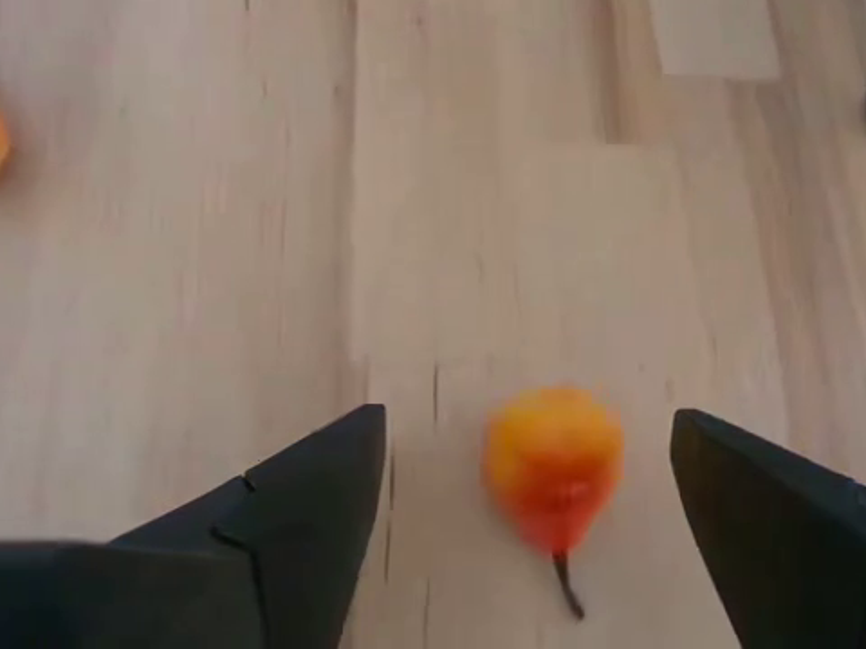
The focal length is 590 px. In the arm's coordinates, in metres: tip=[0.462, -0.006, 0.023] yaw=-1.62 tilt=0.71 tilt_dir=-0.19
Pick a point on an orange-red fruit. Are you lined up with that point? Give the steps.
Orange-red fruit: at (552, 462)
Where the gripper would land if lowered straight down: (533, 433)
Error right in the picture ≈ 0.004 m
Error up in the picture ≈ -0.006 m
Picture right, in the arm's axes = (cos(yaw), sin(yaw)) = (cos(-1.62), sin(-1.62)) = (-0.049, -0.999)
Picture up, in the arm's axes = (-sin(yaw), cos(yaw)) = (0.999, -0.049)
Move = error right × picture right + error up × picture up = 0.004 × (-0.049, -0.999) + (-0.006) × (0.999, -0.049) = (-0.006, -0.004) m
Target = tip + move = (0.462, -0.006) + (-0.006, -0.004) = (0.456, -0.010) m
Distance to move = √((-0.006)² + (-0.004)²) = 0.007 m
Lined up (within 0.02 m)? 0.007 < 0.02, so yes
